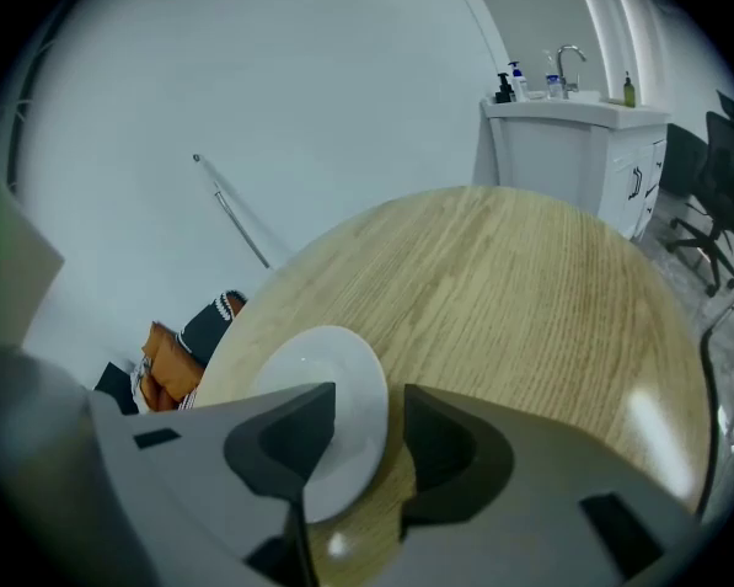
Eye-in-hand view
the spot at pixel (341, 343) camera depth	134 millimeters.
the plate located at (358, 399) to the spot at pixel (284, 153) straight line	712 millimeters.
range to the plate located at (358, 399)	112 millimeters.
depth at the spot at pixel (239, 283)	782 millimeters.
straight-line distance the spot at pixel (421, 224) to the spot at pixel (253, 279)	819 millimeters.
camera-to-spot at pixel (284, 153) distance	501 millimeters.
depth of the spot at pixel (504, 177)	596 millimeters.
